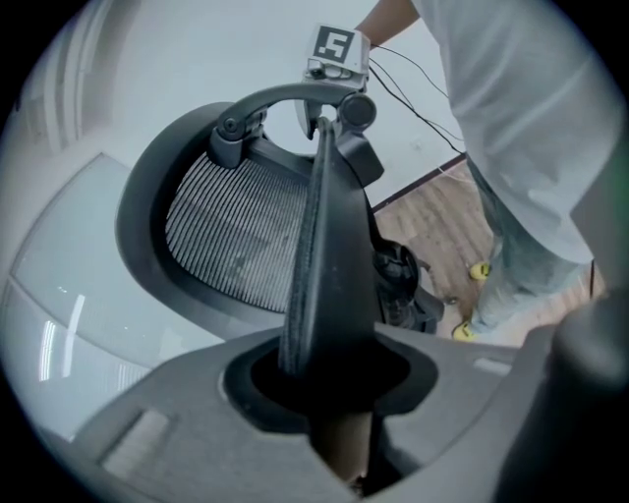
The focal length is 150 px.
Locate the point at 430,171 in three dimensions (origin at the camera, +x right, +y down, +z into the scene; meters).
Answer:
(0.872, -0.625, 0.919)

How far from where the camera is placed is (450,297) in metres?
0.66

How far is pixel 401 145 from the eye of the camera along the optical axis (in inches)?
32.10

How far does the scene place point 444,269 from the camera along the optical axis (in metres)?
0.73

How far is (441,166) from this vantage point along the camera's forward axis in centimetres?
86.2

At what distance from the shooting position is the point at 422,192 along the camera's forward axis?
1005 mm

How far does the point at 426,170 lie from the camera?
3.019ft

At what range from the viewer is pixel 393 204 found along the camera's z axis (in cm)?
115.8

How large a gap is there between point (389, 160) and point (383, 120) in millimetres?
284

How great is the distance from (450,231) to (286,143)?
1.21 m

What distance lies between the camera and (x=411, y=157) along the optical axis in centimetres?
86.6

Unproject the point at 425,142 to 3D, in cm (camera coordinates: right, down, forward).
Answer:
(73.6, -75.6, 76.7)

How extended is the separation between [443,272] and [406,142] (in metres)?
0.89

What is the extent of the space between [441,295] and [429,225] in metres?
0.48

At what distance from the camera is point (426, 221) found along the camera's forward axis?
0.92 metres

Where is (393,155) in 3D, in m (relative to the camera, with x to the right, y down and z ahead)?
(0.522, -0.674, 0.878)
